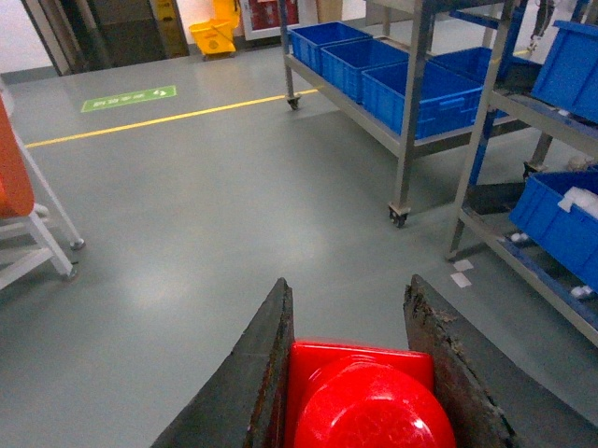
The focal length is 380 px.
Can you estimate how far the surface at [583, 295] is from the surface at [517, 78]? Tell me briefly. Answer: Estimated: 629 mm.
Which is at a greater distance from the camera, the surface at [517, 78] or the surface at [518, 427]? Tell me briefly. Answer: The surface at [517, 78], I'd say.
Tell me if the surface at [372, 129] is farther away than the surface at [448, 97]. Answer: Yes
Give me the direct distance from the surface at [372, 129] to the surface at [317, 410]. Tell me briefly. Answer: roughly 1649 mm
